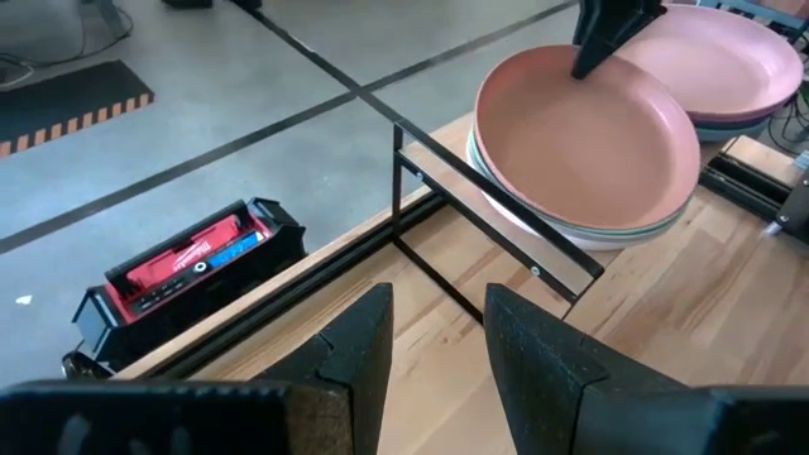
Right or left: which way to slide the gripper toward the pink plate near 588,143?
Right.
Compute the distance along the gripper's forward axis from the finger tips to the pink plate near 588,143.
Approximately 274mm.
